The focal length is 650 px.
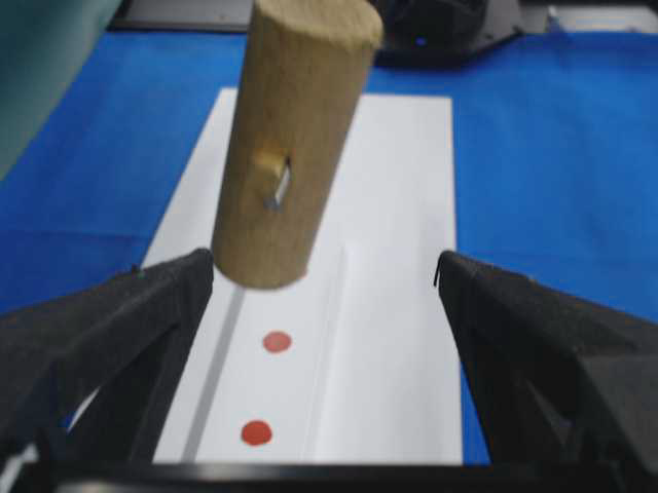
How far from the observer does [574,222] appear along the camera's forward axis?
1.642 feet

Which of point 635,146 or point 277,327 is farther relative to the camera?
point 635,146

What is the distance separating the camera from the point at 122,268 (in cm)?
47.4

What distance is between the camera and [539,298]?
0.12 metres

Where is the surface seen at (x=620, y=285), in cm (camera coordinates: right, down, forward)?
(20.9, 2.9, 45.2)

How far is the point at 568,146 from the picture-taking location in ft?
1.87

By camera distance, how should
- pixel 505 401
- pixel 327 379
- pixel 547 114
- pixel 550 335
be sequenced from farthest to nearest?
pixel 547 114, pixel 327 379, pixel 505 401, pixel 550 335

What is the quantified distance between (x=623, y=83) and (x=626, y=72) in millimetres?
23

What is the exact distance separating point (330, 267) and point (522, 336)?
0.33 meters

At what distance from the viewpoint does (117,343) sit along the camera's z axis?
11.0cm

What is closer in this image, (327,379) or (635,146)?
(327,379)

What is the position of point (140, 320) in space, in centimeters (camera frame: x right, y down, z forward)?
(-3.3, 1.4, 12.0)

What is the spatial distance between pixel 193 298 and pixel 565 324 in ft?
0.27

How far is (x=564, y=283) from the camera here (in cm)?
45.4

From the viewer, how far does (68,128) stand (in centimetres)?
60.8

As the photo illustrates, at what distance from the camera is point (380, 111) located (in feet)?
2.01

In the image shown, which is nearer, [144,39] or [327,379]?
[327,379]

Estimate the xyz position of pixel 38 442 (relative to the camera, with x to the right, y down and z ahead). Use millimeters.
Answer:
(-38, 27, 90)

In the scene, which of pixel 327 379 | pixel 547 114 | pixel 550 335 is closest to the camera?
pixel 550 335

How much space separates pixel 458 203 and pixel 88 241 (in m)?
0.29

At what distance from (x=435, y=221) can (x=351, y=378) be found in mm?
158

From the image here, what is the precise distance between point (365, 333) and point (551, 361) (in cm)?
32.5

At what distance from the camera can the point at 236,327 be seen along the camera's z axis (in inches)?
15.88
